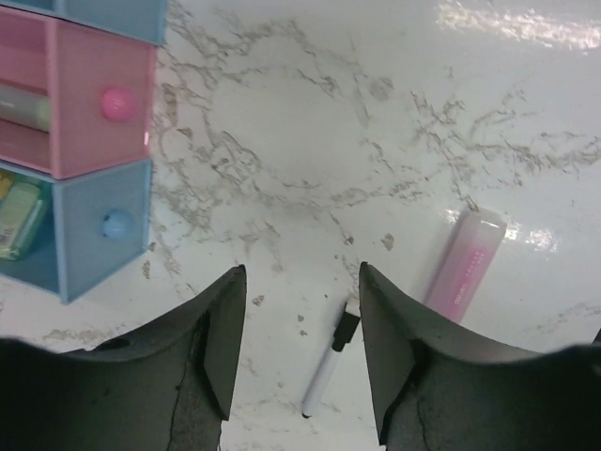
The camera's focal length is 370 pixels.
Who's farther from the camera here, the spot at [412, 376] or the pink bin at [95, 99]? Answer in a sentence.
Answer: Given the spot at [412, 376] and the pink bin at [95, 99], the farther one from the lens is the pink bin at [95, 99].
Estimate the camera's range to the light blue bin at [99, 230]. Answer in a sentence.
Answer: Looking through the camera, the light blue bin at [99, 230] is about 222mm away.
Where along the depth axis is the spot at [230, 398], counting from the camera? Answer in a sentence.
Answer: The distance from the camera to the spot at [230, 398] is 120mm.
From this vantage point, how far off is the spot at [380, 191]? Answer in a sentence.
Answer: The distance between the lens and the spot at [380, 191] is 228mm.
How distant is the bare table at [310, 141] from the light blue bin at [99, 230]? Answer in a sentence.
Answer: The light blue bin at [99, 230] and the bare table at [310, 141] sit about 140mm from each other.
